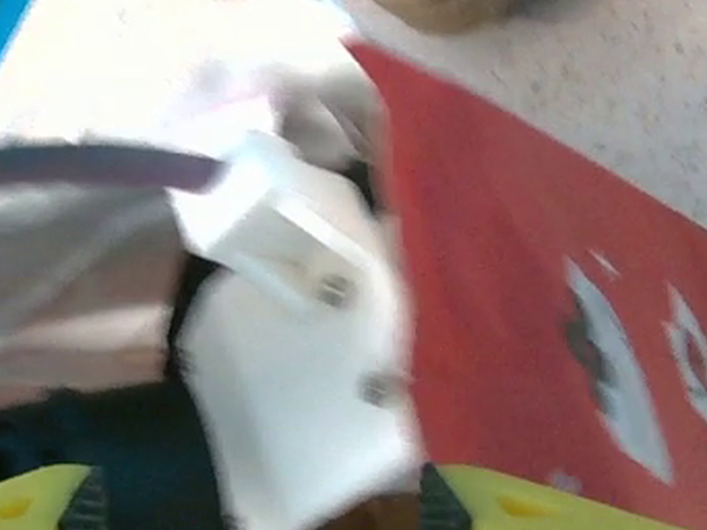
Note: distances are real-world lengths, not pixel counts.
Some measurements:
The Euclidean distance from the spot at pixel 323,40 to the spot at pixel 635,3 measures 27.7 cm.
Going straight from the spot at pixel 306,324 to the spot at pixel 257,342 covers 1.4 cm.
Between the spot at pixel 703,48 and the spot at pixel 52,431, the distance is 30.6 cm.
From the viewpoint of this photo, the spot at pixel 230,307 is 16.7 cm away.
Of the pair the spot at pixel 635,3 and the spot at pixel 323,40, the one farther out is the spot at pixel 635,3.
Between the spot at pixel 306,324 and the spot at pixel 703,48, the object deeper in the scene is the spot at pixel 703,48.
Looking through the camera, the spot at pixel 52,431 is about 17.3 cm away.
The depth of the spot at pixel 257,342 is 16.2 cm.
